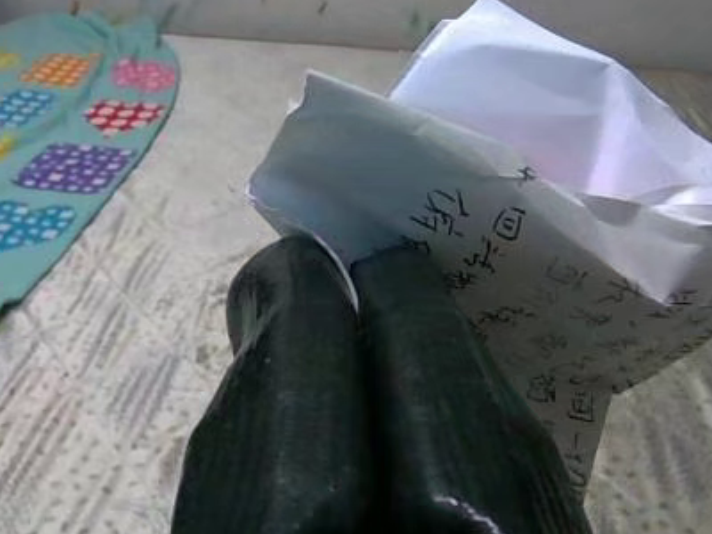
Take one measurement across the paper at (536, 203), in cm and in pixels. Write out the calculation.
Physical span ≈ 5.7 cm
Opposite edges: (397, 83), (699, 344)
Span in the image = √((699 - 397)² + (344 - 83)²) = 399 px
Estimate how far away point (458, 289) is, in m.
0.099
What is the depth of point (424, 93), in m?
0.105
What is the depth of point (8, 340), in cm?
66.9
